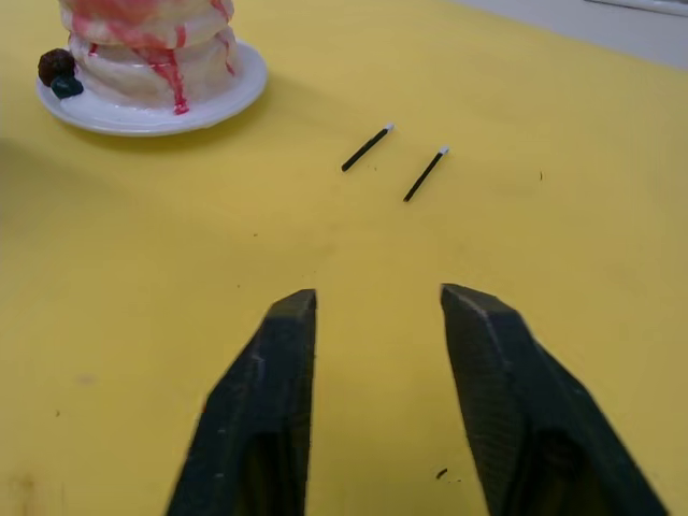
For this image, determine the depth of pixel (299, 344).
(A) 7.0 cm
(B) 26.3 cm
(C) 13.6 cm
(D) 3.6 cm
(A)
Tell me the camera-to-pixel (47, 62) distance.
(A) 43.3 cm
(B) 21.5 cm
(B)
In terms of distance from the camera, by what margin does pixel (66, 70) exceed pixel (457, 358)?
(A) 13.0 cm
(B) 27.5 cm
(A)
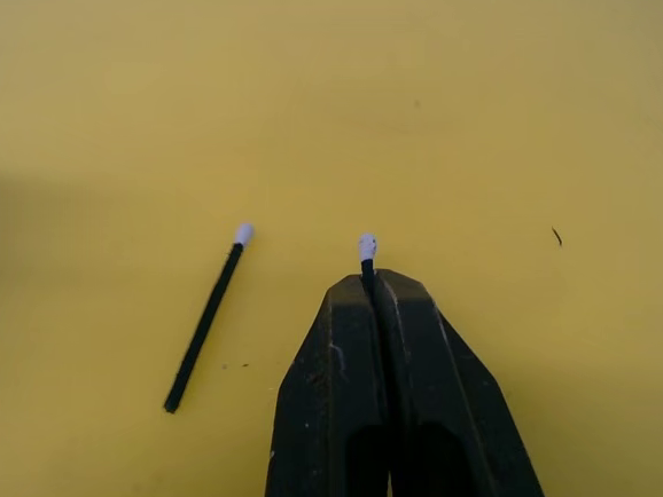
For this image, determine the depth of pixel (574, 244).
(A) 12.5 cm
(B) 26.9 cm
(A)
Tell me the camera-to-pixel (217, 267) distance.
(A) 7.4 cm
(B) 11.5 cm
(B)
